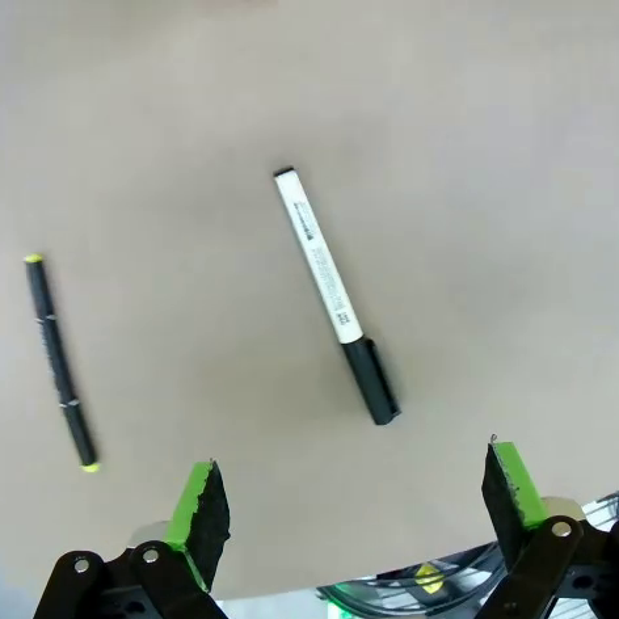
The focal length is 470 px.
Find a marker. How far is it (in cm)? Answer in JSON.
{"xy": [359, 348], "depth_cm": 23.0}
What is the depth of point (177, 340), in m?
0.238
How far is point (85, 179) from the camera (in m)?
0.212
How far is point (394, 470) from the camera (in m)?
0.262
